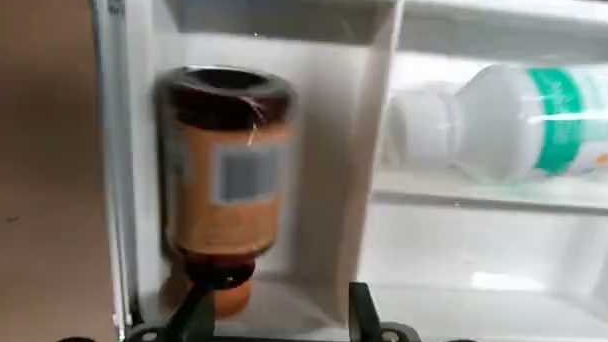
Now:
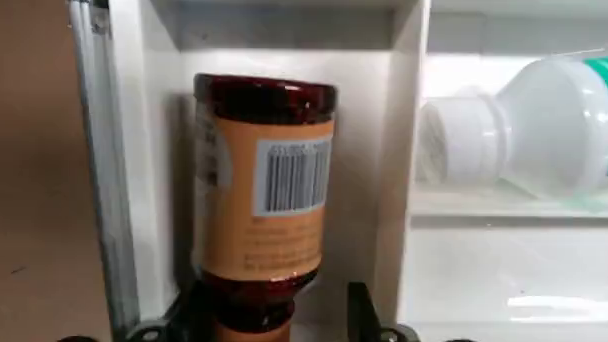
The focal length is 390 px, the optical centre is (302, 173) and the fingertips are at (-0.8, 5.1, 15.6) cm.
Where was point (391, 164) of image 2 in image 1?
[359, 147]
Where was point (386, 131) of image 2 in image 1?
[358, 116]
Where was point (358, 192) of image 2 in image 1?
[331, 169]
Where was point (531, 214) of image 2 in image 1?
[474, 197]
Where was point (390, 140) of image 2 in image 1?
[360, 125]
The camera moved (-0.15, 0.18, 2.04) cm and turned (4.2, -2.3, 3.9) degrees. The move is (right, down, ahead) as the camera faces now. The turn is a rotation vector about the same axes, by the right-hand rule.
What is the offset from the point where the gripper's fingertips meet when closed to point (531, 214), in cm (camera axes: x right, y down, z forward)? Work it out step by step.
In image 1: (474, 197)
Lens distortion: small
Corrected for the turn = (474, 197) rotated by (-4.2, 2.3, -3.9) degrees = (496, 214)
Disparity in x = 496 - 531 = -35 px
Pixels from centre = 496 - 302 = 194 px
Depth = (focal length × move right - pixels from centre × move ahead) / disparity = (390 × (-0.15) - 194 × 2.04) / (-35) = (-58.5 - 395.76) / (-35) = -454.26 / (-35) = 13.0 cm
Right of the camera = (x - centre x) × depth / focal length = (531 - 302) × 13.0 / 390 = 7.6 cm
Down from the camera = (y - centre y) × depth / focal length = (214 - 173) × 13.0 / 390 = 1.4 cm
From the fingertips = (right, down, depth) - fingertips = (7.6, 1.4, 13.0) - (-0.8, 5.1, 15.6) = (8.4, -3.7, -2.6) cm
If I closed now, would that point be between the fingertips? no
